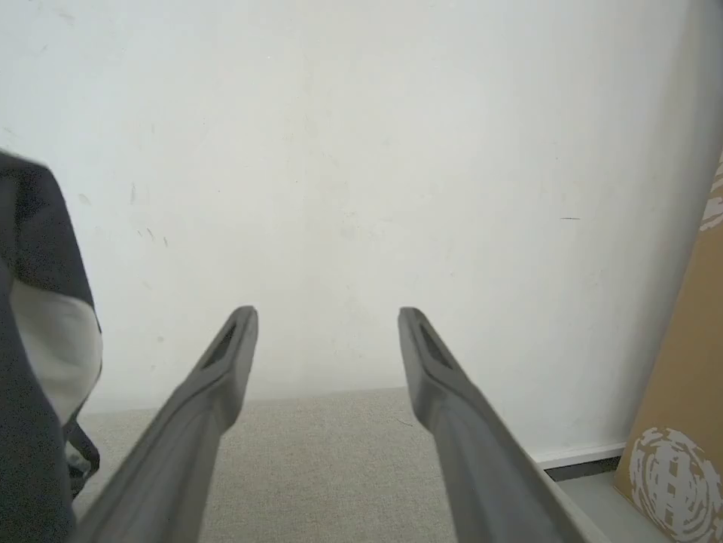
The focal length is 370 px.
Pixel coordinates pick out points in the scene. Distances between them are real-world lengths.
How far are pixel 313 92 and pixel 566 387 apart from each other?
688 millimetres

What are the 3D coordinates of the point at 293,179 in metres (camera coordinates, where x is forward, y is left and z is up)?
(0.514, 0.096, 0.129)

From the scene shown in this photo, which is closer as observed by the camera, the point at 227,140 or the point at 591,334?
the point at 227,140

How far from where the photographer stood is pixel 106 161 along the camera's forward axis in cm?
45.2

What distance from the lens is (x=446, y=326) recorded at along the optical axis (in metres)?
0.639

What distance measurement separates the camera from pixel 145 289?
1.673ft

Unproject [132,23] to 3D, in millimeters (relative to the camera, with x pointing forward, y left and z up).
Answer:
(420, 278, 303)

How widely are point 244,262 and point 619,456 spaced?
2.801ft

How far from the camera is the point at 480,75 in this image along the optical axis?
0.534 m

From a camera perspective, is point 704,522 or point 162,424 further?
point 704,522

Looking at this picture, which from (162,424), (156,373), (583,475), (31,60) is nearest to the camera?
(162,424)

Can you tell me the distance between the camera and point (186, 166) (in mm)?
476

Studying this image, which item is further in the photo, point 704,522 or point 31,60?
point 704,522

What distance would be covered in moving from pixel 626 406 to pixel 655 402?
0.089 m

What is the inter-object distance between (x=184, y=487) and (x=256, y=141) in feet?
1.607

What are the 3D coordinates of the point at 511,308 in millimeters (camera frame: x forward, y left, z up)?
(658, -254, -64)

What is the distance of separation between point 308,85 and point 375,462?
460mm

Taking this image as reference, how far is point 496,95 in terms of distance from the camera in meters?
0.546

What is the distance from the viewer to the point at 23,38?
39.6cm

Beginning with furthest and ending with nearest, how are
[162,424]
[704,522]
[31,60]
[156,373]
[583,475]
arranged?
[583,475] > [704,522] > [156,373] > [31,60] > [162,424]

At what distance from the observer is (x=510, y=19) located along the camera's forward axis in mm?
523

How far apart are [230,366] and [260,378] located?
0.546 metres

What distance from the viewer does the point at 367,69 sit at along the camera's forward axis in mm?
497
